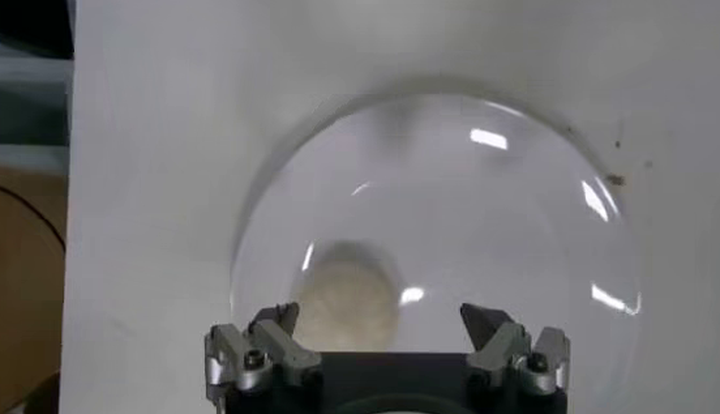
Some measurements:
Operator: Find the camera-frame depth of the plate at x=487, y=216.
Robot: about 348 millimetres
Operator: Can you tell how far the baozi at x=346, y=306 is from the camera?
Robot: about 302 millimetres
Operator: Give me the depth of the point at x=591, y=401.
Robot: about 348 millimetres
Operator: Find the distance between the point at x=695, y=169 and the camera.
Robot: about 361 millimetres
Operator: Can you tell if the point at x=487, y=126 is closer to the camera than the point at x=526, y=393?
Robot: no
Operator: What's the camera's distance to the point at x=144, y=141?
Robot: about 342 millimetres
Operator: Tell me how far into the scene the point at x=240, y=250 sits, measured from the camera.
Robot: about 316 millimetres
